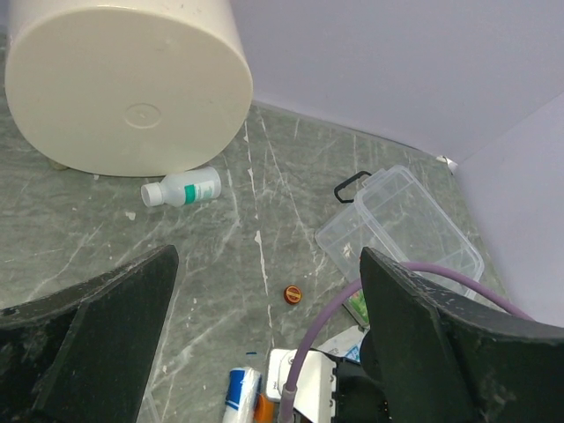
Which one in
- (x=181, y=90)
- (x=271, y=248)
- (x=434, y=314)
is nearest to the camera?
(x=434, y=314)

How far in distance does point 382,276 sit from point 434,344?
3.9cm

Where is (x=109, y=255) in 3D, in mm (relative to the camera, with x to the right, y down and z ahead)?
(-201, 49, 402)

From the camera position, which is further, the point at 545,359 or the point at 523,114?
the point at 523,114

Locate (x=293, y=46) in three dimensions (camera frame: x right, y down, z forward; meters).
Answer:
(0.020, -0.288, 0.590)

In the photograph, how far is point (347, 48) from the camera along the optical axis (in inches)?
23.87

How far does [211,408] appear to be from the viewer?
373mm

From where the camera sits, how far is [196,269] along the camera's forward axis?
445mm

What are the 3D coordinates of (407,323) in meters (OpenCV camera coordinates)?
(0.038, 0.033, 0.102)

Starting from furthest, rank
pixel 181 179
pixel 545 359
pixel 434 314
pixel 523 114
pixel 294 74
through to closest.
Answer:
pixel 523 114, pixel 294 74, pixel 181 179, pixel 434 314, pixel 545 359

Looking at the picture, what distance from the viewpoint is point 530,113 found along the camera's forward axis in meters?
0.82

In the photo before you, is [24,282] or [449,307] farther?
[24,282]

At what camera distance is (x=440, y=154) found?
93.6cm

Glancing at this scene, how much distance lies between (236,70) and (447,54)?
49.8 centimetres

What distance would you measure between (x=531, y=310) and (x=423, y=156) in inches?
17.03

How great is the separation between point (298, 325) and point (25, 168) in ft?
1.29

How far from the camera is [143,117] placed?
0.36 m

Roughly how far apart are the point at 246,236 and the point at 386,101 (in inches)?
17.84

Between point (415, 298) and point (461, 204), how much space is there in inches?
34.30

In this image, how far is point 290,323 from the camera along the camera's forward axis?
470 mm

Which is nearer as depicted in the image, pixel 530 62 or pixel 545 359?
pixel 545 359

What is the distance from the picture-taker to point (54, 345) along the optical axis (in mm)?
73

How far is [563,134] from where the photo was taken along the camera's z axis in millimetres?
755
